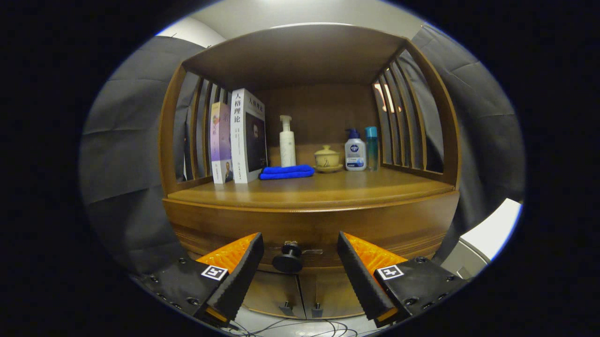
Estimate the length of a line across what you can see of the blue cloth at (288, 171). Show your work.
Physical size ≈ 13.4 cm
Endpoints: (261, 174), (314, 170)
Apparent size = sqrt((314 - 261)^2 + (174 - 170)^2) = 53 px
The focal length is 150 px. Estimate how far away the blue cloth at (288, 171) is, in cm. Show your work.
Depth = focal length * physical size / apparent size = 150 * 13.4 / 53 = 37.9 cm
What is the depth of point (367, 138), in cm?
40.8
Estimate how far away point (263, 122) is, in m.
0.463
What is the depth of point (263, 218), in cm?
18.4
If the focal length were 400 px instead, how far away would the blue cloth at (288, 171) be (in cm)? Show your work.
Depth = focal length * physical size / apparent size = 400 * 13.4 / 53 = 101.1 cm
